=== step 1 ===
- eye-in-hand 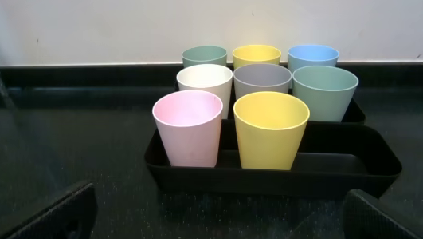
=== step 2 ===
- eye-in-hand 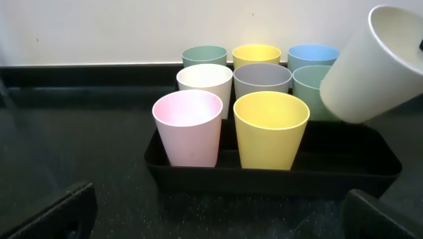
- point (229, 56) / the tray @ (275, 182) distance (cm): 27.6
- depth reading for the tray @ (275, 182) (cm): 26.1
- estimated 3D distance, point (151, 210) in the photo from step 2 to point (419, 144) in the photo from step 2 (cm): 34.6
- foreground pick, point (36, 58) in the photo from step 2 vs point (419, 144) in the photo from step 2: point (419, 144) in the photo from step 2
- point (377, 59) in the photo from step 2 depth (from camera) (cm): 18.5
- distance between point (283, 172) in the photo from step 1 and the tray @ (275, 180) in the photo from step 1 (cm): 1.6
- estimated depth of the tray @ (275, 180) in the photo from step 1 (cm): 25.9
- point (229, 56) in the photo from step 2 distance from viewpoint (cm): 47.0
